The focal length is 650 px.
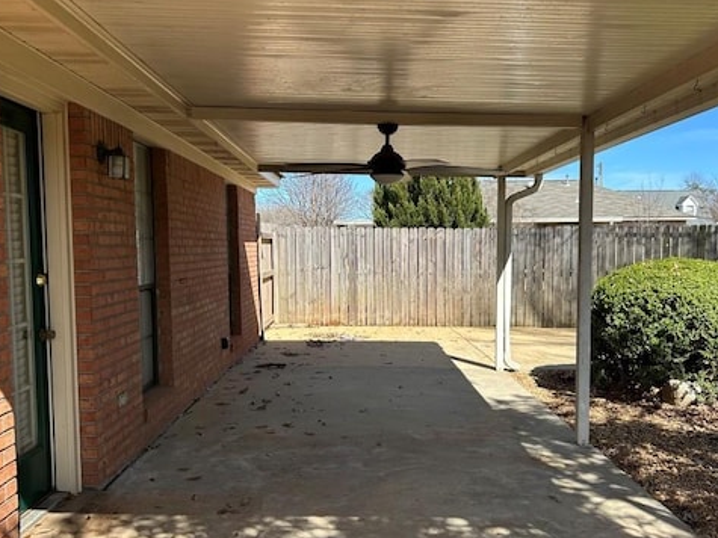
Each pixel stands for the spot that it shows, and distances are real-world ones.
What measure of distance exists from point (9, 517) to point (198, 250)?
3989 millimetres

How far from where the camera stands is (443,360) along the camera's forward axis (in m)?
9.05

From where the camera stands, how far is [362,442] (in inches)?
202

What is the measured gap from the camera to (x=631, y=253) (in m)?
12.3

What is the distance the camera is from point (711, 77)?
12.6ft

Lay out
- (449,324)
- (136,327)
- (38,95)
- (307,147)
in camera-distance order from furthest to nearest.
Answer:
(449,324) > (307,147) > (136,327) > (38,95)

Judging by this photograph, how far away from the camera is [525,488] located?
13.4 feet

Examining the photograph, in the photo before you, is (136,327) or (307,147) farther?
(307,147)

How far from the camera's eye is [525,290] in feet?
41.2

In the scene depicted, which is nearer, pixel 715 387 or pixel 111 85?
pixel 111 85

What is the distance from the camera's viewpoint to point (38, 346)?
3806 mm

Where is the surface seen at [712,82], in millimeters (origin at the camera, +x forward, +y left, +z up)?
(3979, -2154, 1133)

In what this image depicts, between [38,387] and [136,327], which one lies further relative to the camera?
[136,327]

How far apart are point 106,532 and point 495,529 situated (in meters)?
2.10

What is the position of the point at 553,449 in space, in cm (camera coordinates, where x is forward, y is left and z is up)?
(493, -151, -140)

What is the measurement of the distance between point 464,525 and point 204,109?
349 cm

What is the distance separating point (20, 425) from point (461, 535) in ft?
8.28

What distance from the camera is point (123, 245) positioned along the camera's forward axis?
453cm

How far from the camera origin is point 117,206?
14.6ft

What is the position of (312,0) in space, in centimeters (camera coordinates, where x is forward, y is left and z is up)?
(284, 20, 115)

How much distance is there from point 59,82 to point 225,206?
15.7 ft

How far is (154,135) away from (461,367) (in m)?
5.00

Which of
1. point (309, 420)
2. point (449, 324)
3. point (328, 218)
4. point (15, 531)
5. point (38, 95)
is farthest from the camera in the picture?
point (328, 218)
